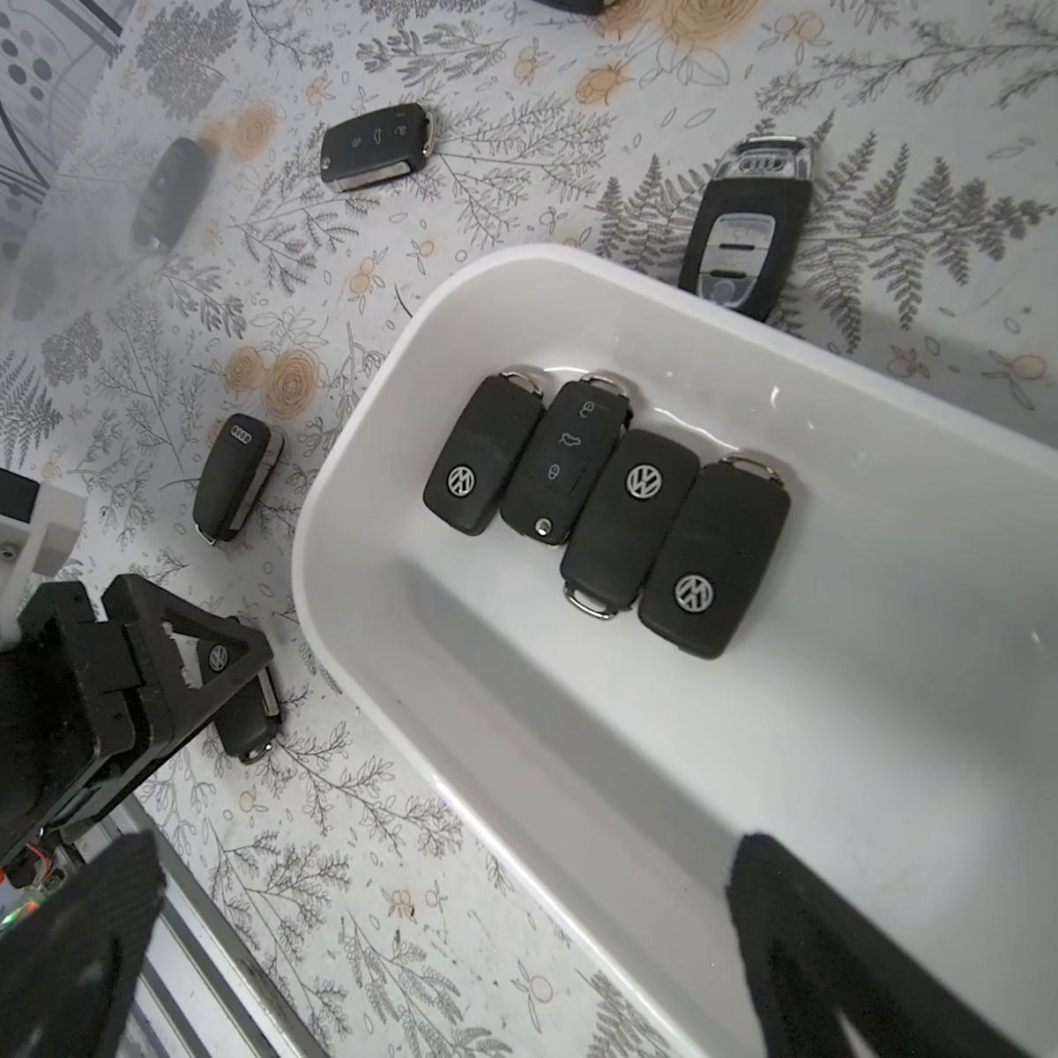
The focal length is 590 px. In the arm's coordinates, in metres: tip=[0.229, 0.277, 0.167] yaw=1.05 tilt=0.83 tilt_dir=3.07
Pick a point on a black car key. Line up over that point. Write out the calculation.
Black car key: pixel (718, 545)
Spot straight below the gripper: (616, 774)
Gap right in the image: about 0.044 m
Gap up in the image: about 0.075 m
Image right, in the arm's axes = (cos(yaw), sin(yaw)) = (cos(1.05), sin(1.05)) = (0.498, 0.867)
Image up, in the arm's axes = (-sin(yaw), cos(yaw)) = (-0.867, 0.498)
Move = gap right * image right + gap up * image up = 0.044 * (0.498, 0.867) + 0.075 * (-0.867, 0.498) = (-0.043, 0.075) m
Goal = tip + move = (0.229, 0.277) + (-0.043, 0.075) = (0.186, 0.352) m
Distance to move = sqrt((-0.043)^2 + 0.075^2) = 0.086 m
Lined up before moving (within 0.02 m)? 0.086 >= 0.02, so no
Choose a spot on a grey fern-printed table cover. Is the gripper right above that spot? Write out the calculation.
Grey fern-printed table cover: pixel (1047, 258)
Spot straight below the gripper: (616, 774)
Gap right in the image: about 0.152 m
Gap up in the image: about 0.159 m
Image right, in the arm's axes = (cos(yaw), sin(yaw)) = (cos(1.05), sin(1.05)) = (0.498, 0.867)
Image up, in the arm's axes = (-sin(yaw), cos(yaw)) = (-0.867, 0.498)
Move = gap right * image right + gap up * image up = 0.152 * (0.498, 0.867) + 0.159 * (-0.867, 0.498) = (-0.062, 0.211) m
Goal = tip + move = (0.229, 0.277) + (-0.062, 0.211) = (0.167, 0.488) m
Distance to move = sqrt((-0.062)^2 + 0.211^2) = 0.220 m
Lined up (within 0.02 m)? 0.220 >= 0.02, so no
